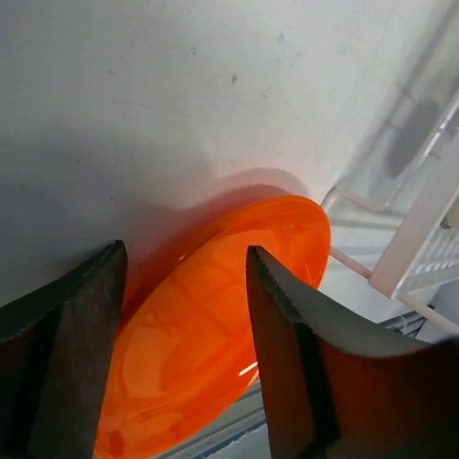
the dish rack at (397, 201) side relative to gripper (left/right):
right
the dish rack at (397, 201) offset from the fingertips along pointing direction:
0.129 meters
